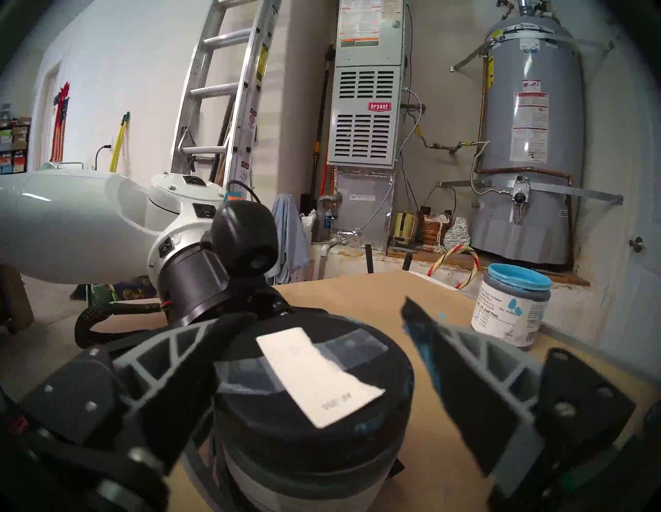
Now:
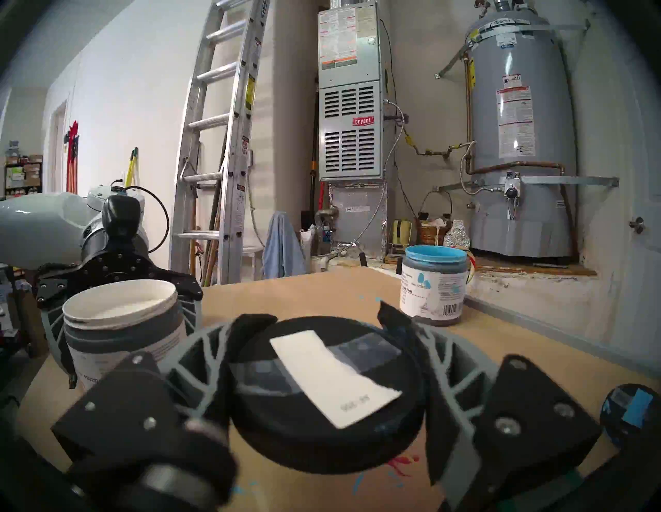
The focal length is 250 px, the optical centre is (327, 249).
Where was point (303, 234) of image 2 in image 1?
[304, 219]
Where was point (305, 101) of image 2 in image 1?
[315, 78]
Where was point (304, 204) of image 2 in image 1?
[304, 187]
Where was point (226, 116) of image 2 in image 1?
[234, 85]
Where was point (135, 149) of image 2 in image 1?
[127, 113]
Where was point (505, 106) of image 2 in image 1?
[522, 110]
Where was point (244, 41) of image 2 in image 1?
[261, 7]
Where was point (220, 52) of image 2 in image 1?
[231, 17]
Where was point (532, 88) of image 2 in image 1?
[549, 96]
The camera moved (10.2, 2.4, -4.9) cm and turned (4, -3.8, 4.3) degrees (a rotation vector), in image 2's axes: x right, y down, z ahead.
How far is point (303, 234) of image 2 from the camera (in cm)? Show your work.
Same point in image 1: (304, 219)
Lens distortion: small
Corrected for the turn = (304, 219) rotated by (-4, 3.8, -4.3) degrees = (319, 238)
Parallax in x = 319 - 303 = 16 px
Pixels from centre = 319 - 327 = -8 px
Depth = (focal length × move right - pixels from centre × move ahead) / parallax = (250 × 10.2 - (-8) × (-4.9)) / 16 = (2550 - 39.2) / 16 = 2510.8 / 16 = 156.9 cm
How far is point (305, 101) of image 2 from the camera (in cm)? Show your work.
Same point in image 1: (315, 78)
Lens distortion: too large to triangulate
Depth by eye ≈ 174.7 cm
